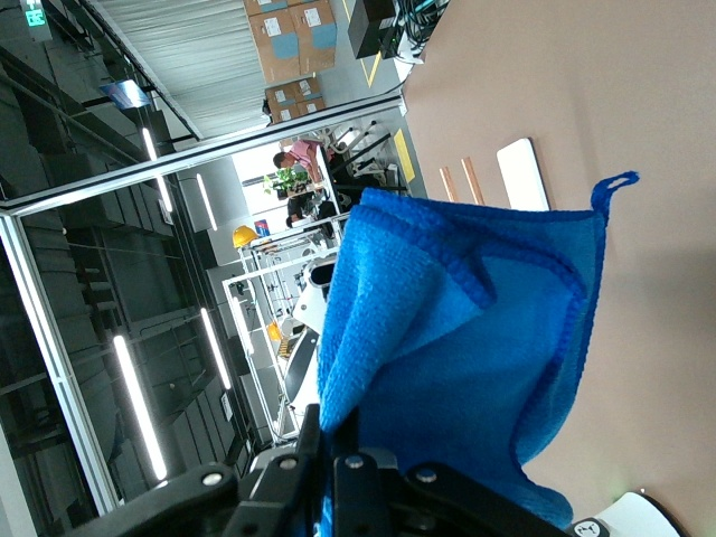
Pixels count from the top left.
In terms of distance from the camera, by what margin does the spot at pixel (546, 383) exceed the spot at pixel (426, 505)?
2.3 inches
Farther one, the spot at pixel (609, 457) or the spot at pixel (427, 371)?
the spot at pixel (609, 457)
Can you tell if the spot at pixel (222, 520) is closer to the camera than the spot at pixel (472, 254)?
yes
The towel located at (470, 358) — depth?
6.1 inches
